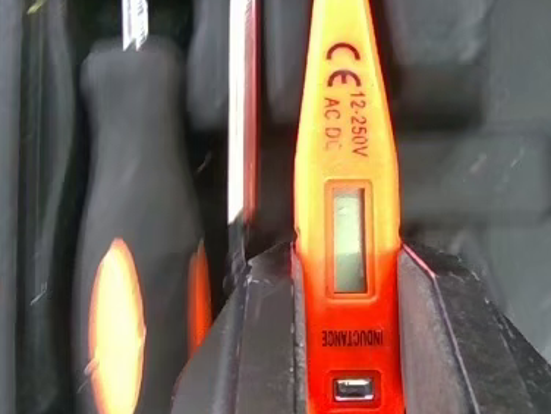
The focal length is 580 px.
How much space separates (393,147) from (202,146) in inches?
1.63

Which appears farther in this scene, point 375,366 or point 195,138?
point 195,138

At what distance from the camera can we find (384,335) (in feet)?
0.288

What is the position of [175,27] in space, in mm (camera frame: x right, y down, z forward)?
(-21, -37, 124)

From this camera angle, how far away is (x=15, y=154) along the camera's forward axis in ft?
0.359

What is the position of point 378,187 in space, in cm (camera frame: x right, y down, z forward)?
(1.7, -0.3, 9.3)

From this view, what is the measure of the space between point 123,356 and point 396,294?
0.159 feet

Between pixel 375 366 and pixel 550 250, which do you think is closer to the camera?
pixel 375 366

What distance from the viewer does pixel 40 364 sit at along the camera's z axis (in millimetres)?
107

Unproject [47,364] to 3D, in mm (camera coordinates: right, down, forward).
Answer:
(-42, 29, 108)

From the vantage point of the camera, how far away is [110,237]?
0.350ft

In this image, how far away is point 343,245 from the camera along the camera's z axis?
0.091 m

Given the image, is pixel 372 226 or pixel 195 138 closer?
pixel 372 226

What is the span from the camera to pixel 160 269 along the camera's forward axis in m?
0.105

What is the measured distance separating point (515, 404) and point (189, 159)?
0.079 meters

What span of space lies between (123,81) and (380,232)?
5.8 cm

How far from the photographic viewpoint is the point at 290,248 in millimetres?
94

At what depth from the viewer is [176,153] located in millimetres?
113

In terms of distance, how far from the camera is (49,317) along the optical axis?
0.109 metres

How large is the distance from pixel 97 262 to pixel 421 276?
5.9cm

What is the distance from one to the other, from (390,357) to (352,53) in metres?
0.050
